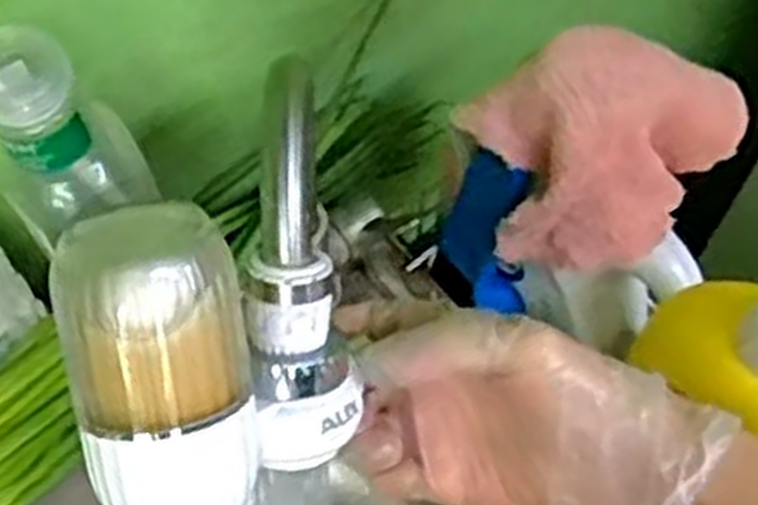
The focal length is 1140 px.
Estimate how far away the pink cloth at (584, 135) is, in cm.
52.5
